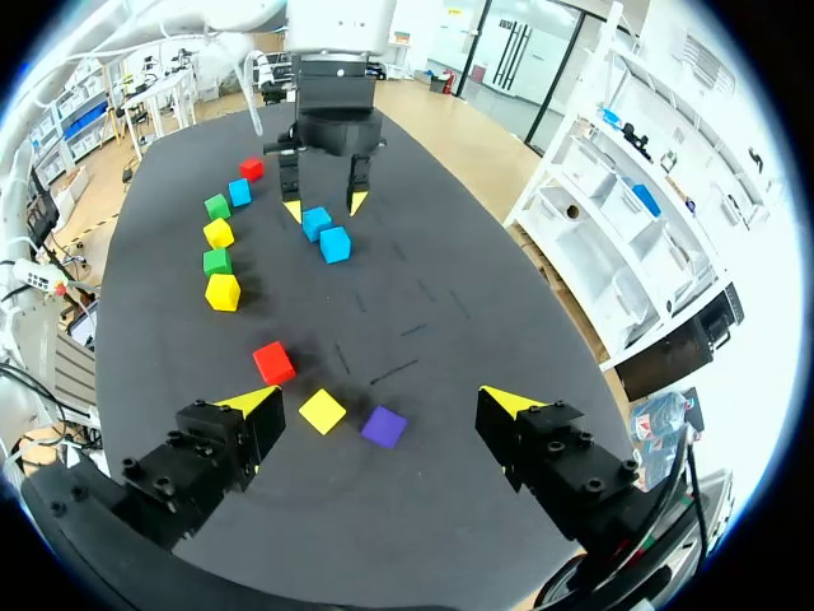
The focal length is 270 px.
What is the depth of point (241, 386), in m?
0.233
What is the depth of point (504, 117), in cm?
298.5
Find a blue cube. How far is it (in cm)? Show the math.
Location: (335, 241)
Edge pixels: (331, 229), (339, 260)
Apparent span = √((339 − 331)² + (260 − 229)²) = 32 px
Actual span ≈ 4.0 cm
Depth = focal length × actual span ÷ apparent span = 270 × 4.0 ÷ 32 = 33.8 cm
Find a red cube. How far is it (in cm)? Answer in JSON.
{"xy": [272, 362], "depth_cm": 22.6}
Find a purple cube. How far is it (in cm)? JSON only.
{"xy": [386, 425], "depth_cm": 21.5}
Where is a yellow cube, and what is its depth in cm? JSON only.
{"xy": [321, 410], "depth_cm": 21.2}
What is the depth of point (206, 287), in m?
0.279
